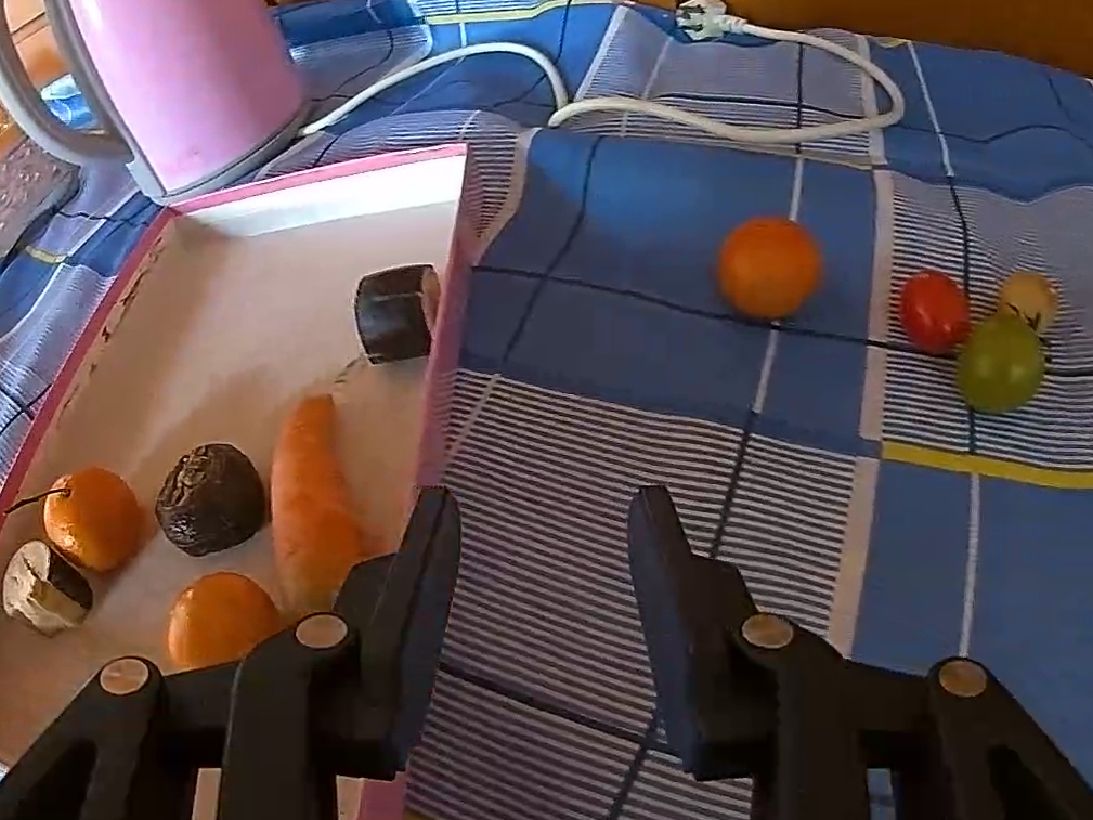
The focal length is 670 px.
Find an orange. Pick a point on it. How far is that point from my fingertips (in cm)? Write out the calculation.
Where the fingertips would meet: pixel (546, 508), depth ≈ 12.9 cm
Orange: pixel (770, 261), depth ≈ 22.2 cm
Ahead = object depth - fingertip depth = 22.2 - 12.9 = 9.3 cm
Right of the fingertips ≈ 7.9 cm
Down from the fingertips ≈ -5.9 cm
Distance = √(ahead² + right² + down²) = √(9.3² + 7.9² + (-5.9)²) = 13.6 cm
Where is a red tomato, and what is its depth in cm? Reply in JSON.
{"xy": [933, 306], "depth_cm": 20.4}
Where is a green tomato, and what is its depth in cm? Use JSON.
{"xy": [999, 369], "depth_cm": 17.8}
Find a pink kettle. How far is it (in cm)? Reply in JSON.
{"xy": [168, 37], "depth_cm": 33.0}
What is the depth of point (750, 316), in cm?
23.8
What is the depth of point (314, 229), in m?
0.33
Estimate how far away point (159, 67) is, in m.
0.34
